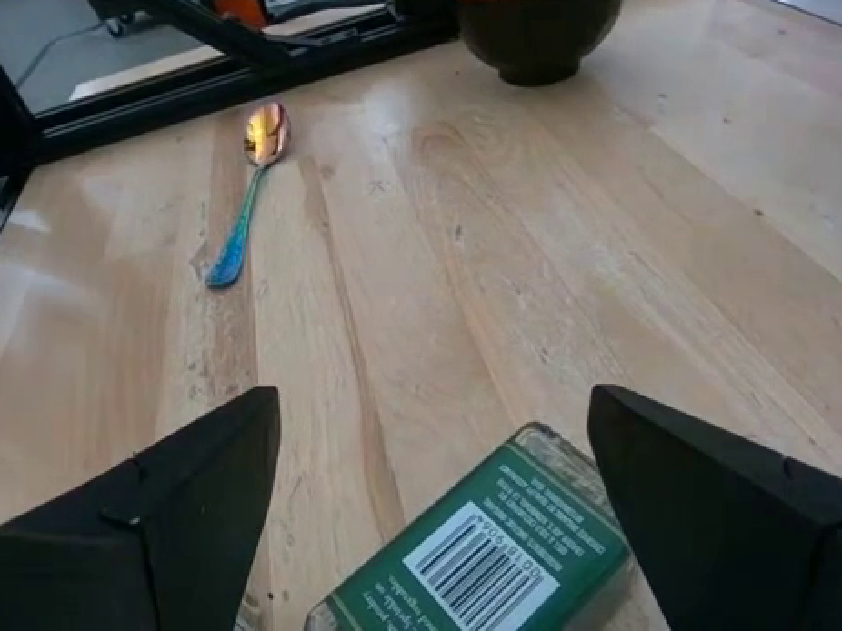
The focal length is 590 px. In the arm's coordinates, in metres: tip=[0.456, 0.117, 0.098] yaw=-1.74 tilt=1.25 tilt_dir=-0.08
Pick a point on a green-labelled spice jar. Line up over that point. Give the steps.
Green-labelled spice jar: pixel (491, 550)
Going straight down, the gripper lands at: (475, 542)
Gap right in the image ≈ 0.003 m
Gap up in the image ≈ -0.002 m
Image right, in the arm's axes = (cos(yaw), sin(yaw)) = (cos(-1.74), sin(-1.74)) = (-0.168, -0.986)
Image up, in the arm's axes = (-sin(yaw), cos(yaw)) = (0.986, -0.168)
Move = gap right × image right + gap up × image up = 0.003 × (-0.168, -0.986) + (-0.002) × (0.986, -0.168) = (-0.002, -0.003) m
Target = tip + move = (0.456, 0.117) + (-0.002, -0.003) = (0.454, 0.114) m
Length of the move = √((-0.002)² + (-0.003)²) = 0.004 m
Lined up already (within 0.02 m)? 0.004 < 0.02, so yes
